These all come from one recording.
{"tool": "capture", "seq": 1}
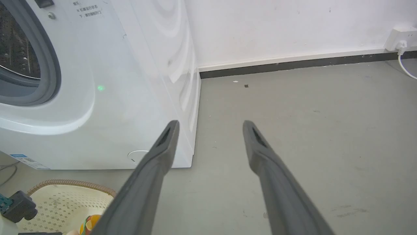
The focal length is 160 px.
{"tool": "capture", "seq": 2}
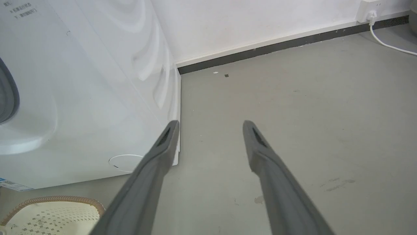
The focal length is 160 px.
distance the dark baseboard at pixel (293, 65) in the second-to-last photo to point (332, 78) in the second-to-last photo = 18.0 cm
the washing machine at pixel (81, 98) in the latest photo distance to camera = 25.9 cm
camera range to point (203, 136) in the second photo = 56.6 cm
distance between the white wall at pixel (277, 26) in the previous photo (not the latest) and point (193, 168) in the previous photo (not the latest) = 65.2 cm
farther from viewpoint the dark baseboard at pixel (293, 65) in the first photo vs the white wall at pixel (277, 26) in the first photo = the dark baseboard
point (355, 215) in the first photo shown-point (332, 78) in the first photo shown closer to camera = point (355, 215) in the first photo shown
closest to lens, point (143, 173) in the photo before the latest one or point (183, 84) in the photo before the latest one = point (143, 173) in the photo before the latest one
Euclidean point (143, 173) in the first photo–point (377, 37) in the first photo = 105.4 cm
